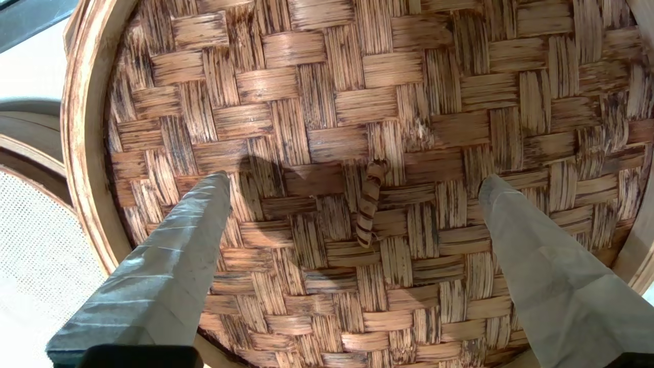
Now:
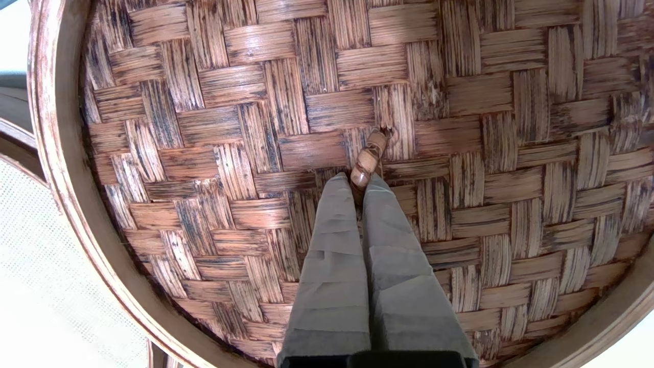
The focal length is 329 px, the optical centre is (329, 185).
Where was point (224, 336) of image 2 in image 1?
[230, 347]
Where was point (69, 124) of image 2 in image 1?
[95, 154]
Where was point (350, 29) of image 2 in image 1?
[346, 74]
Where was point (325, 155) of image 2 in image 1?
[325, 183]
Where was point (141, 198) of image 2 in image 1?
[157, 219]
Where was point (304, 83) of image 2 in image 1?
[306, 120]
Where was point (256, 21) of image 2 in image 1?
[264, 66]
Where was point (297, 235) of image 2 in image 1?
[299, 254]
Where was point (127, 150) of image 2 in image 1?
[146, 176]
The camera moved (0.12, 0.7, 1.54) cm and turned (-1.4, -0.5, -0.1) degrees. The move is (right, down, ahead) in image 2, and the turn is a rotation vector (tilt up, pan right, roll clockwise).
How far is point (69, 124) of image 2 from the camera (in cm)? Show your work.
Same point in image 1: (95, 154)
Lens distortion: small
With the camera's turn undone = (95, 154) rotated by (1.4, 0.5, 0.1) degrees = (99, 146)
Parallax in x = 99 − 69 = 30 px
Pixels from centre = 99 − 329 = -230 px
Depth = (focal length × move right − pixels from centre × move ahead) / parallax = (329 × 0.12 − (-230) × 1.54) / 30 = (39.48 − (-354.2)) / 30 = 393.68 / 30 = 13.1 cm
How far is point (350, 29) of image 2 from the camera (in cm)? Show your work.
Same point in image 1: (346, 74)
Lens distortion: small
With the camera's turn undone = (346, 74) rotated by (1.4, 0.5, 0.1) degrees = (349, 65)
Parallax in y = 65 − 29 = 36 px
Pixels from centre = 65 − 185 = -120 px
Depth = (focal length × move down − pixels from centre × move ahead) / parallax = (329 × 0.7 − (-120) × 1.54) / 36 = (230.3 − (-184.8)) / 36 = 415.1 / 36 = 11.5 cm
